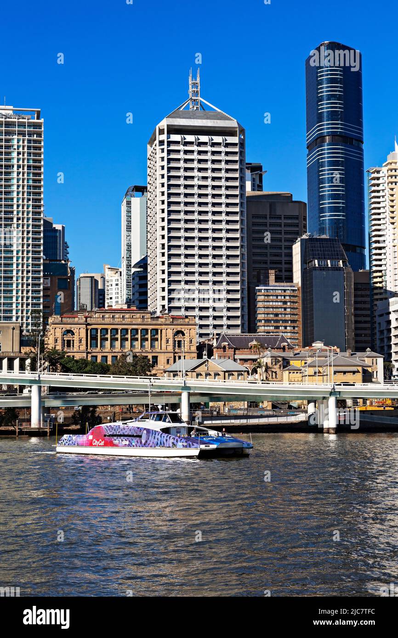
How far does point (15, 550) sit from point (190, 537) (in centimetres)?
961

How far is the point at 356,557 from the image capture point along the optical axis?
38938 mm

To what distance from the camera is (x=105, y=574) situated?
35.5 metres

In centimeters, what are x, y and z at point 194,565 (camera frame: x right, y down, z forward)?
(-23, 1184, 3706)

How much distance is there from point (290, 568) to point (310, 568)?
0.94 m

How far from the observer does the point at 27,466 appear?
253ft

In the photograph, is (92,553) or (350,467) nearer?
(92,553)

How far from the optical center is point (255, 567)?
36.7 meters

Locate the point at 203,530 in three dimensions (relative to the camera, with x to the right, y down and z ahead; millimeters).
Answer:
(283, 12417, 45188)

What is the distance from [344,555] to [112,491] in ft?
85.1

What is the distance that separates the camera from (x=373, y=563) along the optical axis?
37625 millimetres

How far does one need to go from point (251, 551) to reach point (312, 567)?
427cm

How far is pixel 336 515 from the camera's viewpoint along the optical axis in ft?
164

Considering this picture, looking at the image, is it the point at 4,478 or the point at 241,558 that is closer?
the point at 241,558

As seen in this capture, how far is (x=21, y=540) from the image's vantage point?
4288 cm

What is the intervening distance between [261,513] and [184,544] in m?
10.1

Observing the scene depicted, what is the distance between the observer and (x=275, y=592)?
3234 centimetres

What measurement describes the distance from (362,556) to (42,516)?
2149 cm

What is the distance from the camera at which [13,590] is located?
32.5 m

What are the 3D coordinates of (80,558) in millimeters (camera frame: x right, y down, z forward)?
(-5998, 12100, 38969)

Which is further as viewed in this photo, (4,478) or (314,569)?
(4,478)
